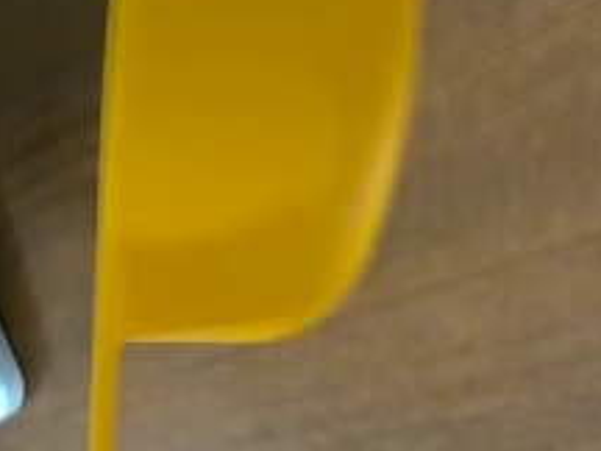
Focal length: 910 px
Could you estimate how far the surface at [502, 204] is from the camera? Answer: Looks like 23.1 cm.
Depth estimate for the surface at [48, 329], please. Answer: The surface at [48, 329] sits about 31.0 cm away.
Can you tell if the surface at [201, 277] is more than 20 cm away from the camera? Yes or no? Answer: no
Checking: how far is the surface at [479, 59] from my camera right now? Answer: About 23.0 cm.
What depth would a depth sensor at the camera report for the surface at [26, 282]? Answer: 31.1 cm from the camera.
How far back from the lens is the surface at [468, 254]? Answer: Roughly 23.7 cm.
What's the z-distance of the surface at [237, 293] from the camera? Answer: Close to 9.9 cm.
